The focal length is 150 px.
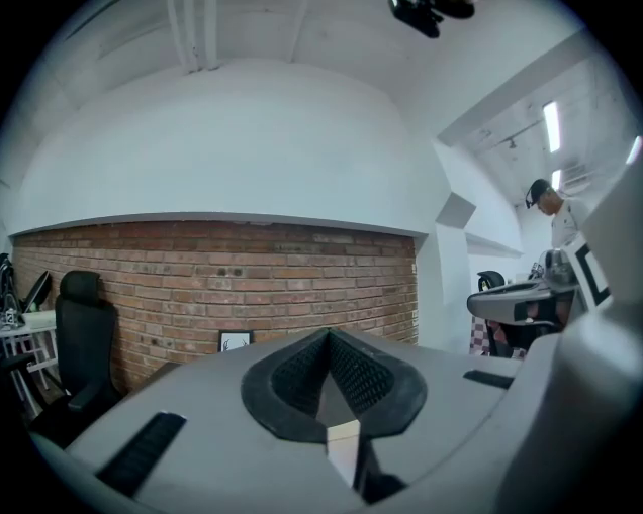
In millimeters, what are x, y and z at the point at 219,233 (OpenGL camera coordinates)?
(-466, 106, -621)

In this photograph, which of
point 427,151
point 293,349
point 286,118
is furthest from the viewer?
point 427,151

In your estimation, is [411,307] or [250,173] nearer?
[250,173]

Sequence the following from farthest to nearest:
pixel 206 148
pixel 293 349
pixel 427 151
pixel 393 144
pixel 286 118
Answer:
pixel 393 144 → pixel 427 151 → pixel 286 118 → pixel 206 148 → pixel 293 349

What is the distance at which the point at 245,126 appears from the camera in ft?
1.91

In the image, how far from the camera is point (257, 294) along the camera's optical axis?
2.084 feet

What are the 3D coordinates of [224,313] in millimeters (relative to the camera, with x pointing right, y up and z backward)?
(-422, -248, -581)

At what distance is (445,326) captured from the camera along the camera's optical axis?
0.69 m

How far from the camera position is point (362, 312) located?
30.07 inches

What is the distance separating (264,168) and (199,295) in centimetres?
62.6

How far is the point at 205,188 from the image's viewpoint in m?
0.50

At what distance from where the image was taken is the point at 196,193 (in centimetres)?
48.9

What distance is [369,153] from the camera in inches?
30.41

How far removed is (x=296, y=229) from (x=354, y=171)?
42.6cm

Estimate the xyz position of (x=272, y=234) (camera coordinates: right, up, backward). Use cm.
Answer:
(-23.0, 10.5, -69.2)

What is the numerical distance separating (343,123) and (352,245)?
0.78 metres

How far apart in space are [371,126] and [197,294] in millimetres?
1426

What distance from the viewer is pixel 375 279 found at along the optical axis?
32.14 inches

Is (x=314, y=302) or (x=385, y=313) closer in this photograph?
(x=314, y=302)

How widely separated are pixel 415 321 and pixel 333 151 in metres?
1.13

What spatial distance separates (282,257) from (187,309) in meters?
0.50

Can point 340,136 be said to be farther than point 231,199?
Yes

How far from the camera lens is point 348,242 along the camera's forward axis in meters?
0.80
